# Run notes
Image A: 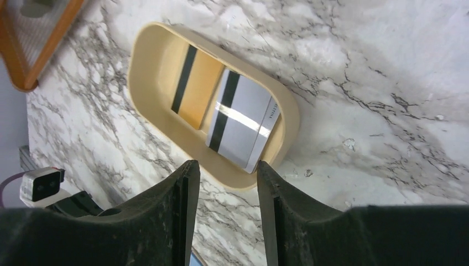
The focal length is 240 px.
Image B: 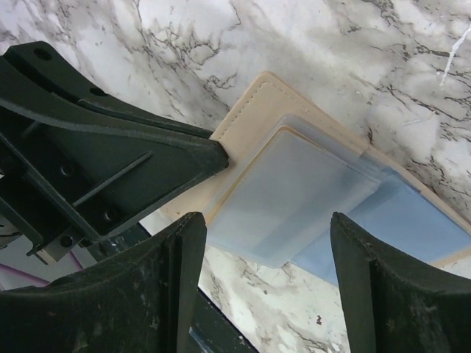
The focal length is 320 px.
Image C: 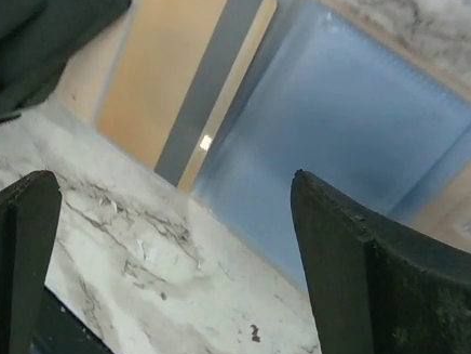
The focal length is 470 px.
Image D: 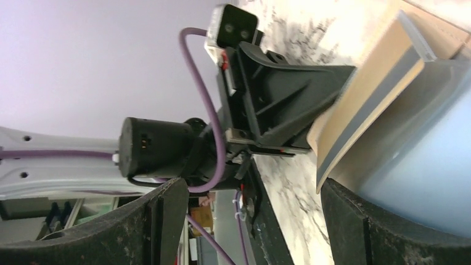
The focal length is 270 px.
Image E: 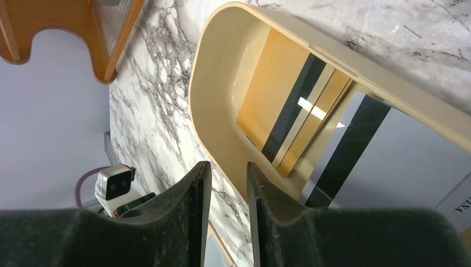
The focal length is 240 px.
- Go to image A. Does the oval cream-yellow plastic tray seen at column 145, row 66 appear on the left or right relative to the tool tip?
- left
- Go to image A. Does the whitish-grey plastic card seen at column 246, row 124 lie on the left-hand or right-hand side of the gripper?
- right
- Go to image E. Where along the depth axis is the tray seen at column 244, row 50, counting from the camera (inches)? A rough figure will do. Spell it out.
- seven inches
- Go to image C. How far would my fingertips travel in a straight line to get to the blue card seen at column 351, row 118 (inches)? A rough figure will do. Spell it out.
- three inches
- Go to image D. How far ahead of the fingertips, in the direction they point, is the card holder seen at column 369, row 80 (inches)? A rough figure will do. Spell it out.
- one inch
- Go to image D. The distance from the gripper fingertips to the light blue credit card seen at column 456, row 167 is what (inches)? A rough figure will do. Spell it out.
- four inches
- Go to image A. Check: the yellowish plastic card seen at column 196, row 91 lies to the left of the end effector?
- yes
